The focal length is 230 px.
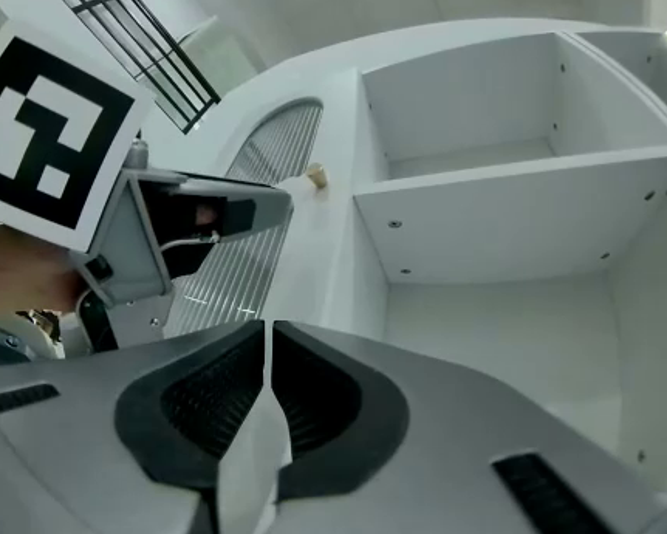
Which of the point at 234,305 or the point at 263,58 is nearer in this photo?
the point at 234,305

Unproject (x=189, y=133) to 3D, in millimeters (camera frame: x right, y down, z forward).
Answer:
(-1276, -1184, 1608)

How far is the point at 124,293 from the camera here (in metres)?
0.072

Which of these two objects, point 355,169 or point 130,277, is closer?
point 130,277

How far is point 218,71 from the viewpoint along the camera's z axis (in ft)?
7.476

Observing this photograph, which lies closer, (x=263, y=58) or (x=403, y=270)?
(x=403, y=270)

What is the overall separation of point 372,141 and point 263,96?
135.5 cm

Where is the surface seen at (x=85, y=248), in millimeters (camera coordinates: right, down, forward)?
(-80, -1, 51)

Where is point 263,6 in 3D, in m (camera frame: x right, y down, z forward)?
(-0.807, -3.921, 2.086)

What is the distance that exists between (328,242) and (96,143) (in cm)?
18.3

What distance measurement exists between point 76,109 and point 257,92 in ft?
6.131

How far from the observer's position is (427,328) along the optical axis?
1.260 feet

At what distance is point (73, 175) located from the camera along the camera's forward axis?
0.132 ft

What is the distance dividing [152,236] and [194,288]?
0.713 ft

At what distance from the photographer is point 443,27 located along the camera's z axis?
862 millimetres

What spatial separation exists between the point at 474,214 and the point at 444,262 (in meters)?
0.110

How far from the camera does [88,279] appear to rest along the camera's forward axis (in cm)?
5.7

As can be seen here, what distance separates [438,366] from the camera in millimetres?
77

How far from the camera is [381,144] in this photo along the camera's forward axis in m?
0.467

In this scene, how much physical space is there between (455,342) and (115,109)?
1.446ft

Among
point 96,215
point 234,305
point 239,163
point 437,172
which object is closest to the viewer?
point 96,215

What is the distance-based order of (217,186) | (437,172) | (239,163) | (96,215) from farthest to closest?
(437,172) → (239,163) → (217,186) → (96,215)

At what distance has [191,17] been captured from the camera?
1.484m
